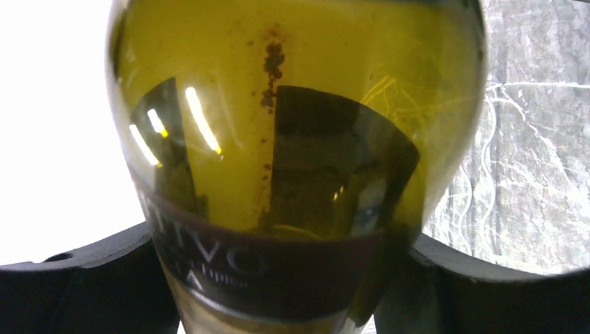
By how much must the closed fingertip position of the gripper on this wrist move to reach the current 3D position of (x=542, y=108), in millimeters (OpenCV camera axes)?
(280, -84, 179)

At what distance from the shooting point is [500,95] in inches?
14.96

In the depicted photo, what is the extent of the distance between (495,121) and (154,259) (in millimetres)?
431

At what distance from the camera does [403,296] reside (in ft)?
0.304

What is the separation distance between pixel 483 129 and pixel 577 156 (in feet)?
0.396

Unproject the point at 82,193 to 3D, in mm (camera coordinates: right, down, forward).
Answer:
(-372, 43, 522)

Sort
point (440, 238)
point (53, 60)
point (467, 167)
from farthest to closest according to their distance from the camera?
point (53, 60) > point (440, 238) > point (467, 167)

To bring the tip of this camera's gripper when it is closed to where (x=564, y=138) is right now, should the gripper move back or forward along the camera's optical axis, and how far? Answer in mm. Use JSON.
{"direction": "forward", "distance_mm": 156}

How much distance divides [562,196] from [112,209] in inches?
25.35

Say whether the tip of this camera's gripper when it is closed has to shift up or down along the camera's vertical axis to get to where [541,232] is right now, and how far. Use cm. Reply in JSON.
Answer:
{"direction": "down", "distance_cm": 5.2}

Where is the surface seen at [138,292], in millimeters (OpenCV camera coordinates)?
(-45, 35, 85)

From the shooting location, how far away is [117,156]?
1.751 feet

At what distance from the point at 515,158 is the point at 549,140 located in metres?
0.042

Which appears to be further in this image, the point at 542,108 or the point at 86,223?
the point at 86,223

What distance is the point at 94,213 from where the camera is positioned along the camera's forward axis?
525mm

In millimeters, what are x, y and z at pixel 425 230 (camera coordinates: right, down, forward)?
(226, 106, 516)

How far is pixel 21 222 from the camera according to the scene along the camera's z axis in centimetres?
49.8

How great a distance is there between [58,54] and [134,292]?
0.619m

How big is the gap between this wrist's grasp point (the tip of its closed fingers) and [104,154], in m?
0.504

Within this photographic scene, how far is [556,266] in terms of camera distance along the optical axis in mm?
310

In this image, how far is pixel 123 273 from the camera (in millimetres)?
77

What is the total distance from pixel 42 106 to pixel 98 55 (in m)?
0.129

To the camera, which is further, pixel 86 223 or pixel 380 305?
pixel 86 223

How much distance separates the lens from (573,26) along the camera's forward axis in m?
0.302

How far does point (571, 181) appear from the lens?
299 millimetres

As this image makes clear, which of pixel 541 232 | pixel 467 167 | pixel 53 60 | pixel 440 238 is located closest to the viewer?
pixel 541 232
